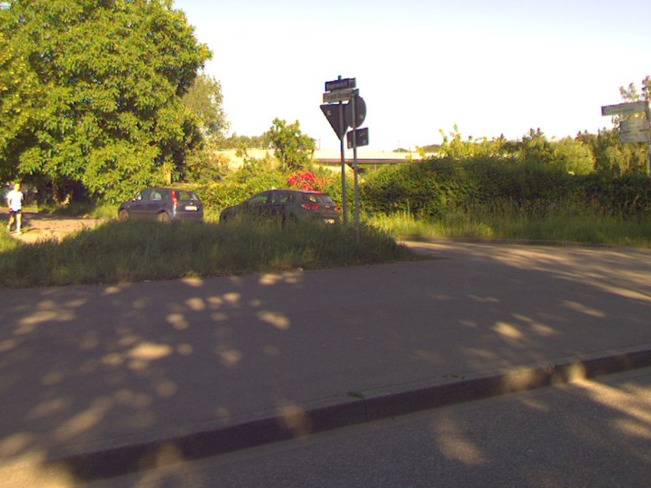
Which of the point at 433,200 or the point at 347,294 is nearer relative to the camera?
the point at 347,294

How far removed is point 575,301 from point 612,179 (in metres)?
16.6

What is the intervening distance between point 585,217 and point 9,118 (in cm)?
1685

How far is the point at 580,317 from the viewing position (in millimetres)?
7939

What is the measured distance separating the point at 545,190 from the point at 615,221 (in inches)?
81.2

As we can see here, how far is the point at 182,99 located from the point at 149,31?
13.7 ft

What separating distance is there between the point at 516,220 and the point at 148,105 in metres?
21.8

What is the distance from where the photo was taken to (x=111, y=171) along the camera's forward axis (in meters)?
33.2

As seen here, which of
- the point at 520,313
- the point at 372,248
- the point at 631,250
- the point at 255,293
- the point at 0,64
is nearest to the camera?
the point at 520,313

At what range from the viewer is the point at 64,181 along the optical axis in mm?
39454

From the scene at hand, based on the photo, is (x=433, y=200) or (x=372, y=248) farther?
(x=433, y=200)

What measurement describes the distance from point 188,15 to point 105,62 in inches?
205

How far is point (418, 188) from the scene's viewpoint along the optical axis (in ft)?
86.6

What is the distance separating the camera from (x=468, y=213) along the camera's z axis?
71.8ft

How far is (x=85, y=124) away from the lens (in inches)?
1401

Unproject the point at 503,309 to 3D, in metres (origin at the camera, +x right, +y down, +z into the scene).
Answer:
(1.77, 0.62, 8.20)

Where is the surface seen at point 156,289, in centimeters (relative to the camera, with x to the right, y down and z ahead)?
(-195, 51, 867)

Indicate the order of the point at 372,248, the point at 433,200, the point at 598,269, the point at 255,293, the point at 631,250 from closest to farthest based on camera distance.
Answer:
the point at 255,293, the point at 598,269, the point at 372,248, the point at 631,250, the point at 433,200

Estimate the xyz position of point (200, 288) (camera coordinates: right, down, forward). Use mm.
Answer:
(-1438, 494, 8700)

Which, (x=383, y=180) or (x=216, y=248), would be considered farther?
(x=383, y=180)

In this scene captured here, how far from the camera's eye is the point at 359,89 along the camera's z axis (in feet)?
47.0

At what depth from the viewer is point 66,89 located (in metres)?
38.2

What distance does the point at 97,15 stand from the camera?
34134mm
